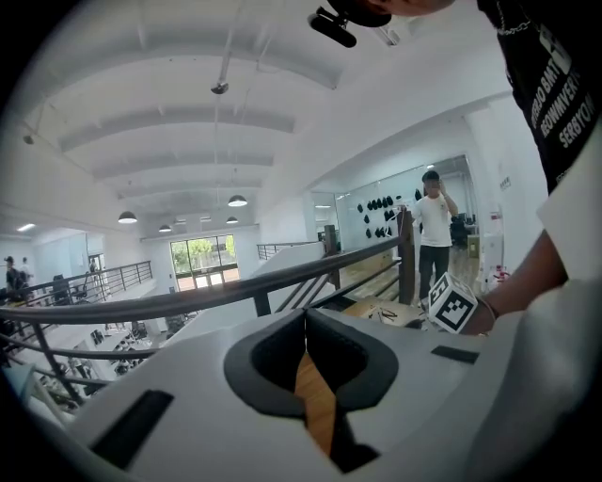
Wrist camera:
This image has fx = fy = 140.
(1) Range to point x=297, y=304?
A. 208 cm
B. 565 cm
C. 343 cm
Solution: A. 208 cm
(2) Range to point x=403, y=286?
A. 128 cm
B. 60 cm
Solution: A. 128 cm
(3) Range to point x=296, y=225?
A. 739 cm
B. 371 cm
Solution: B. 371 cm
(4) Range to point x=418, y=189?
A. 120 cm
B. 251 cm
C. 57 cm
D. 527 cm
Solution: B. 251 cm
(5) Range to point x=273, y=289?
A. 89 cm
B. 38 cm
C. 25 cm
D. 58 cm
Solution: D. 58 cm
